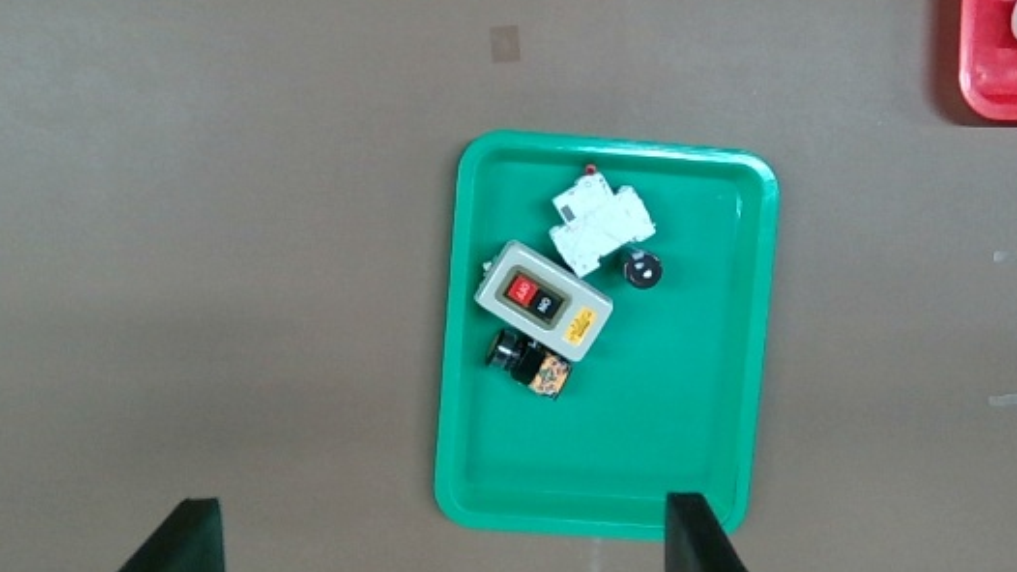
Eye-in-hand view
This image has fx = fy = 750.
Determine whether the green tray at pixel x=650, y=420 is narrower than 4.4 inches. Format: JSON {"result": false}
Give me the depth of the plain red tray at pixel x=1016, y=82. Give it in inches. A rough figure will do. Format: JSON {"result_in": 25}
Estimate the distance between the camera and the green tray at pixel x=650, y=420. Give it in inches. A rough figure will do. Format: JSON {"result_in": 25}
